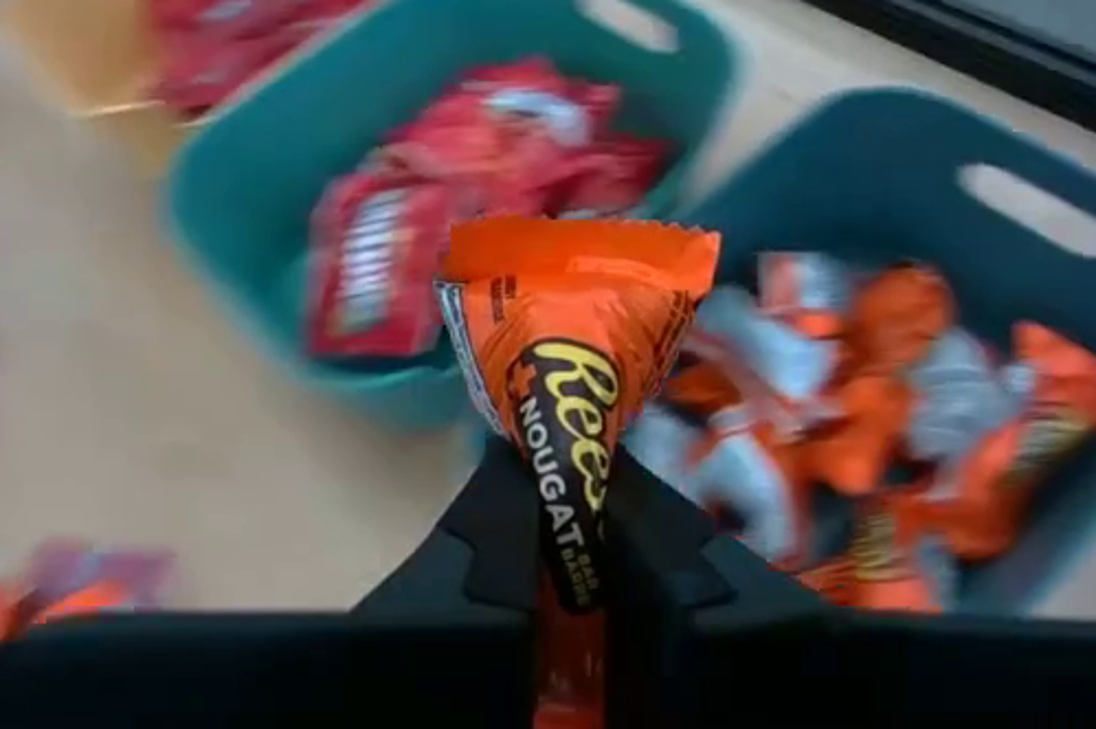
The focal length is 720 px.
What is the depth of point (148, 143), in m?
0.324
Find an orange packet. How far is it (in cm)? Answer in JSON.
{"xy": [1088, 400], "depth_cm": 22.3}
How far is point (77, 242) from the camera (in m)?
0.373
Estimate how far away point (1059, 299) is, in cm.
23.9
